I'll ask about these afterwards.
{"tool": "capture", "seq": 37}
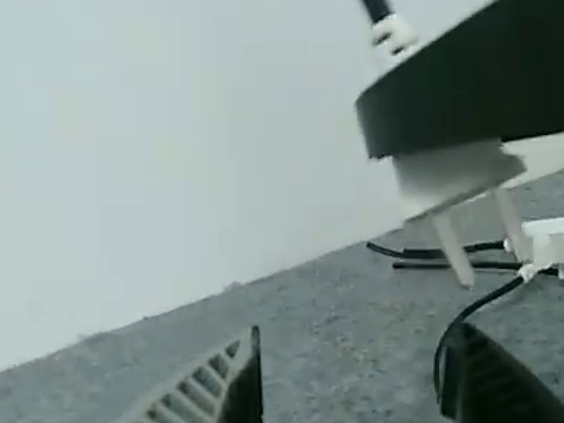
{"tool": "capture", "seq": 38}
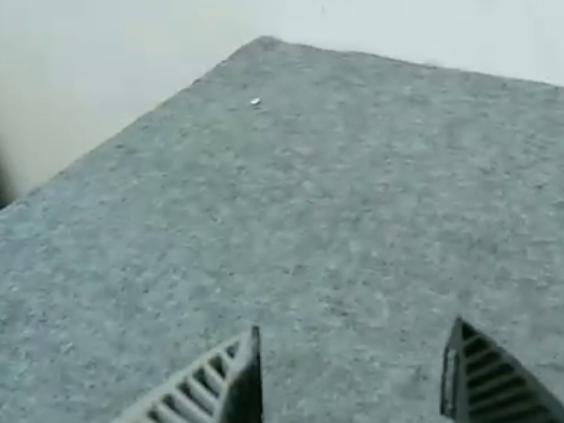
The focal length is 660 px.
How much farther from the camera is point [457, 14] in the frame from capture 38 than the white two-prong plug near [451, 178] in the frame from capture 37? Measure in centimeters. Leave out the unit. 38.0
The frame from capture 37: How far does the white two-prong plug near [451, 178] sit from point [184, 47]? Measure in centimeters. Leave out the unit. 39.9
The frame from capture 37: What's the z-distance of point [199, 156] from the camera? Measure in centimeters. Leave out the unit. 51.3
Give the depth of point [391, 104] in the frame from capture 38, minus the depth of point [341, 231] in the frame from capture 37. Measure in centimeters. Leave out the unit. -10.9
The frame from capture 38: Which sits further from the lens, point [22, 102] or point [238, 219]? point [22, 102]
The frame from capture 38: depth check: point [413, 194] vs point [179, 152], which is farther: point [179, 152]
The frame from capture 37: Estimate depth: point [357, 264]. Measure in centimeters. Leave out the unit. 57.0
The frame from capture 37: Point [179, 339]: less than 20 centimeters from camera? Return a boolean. false
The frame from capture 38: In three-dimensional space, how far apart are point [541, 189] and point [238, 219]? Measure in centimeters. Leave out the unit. 18.0
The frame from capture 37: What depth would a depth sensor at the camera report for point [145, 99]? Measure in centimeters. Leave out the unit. 48.2
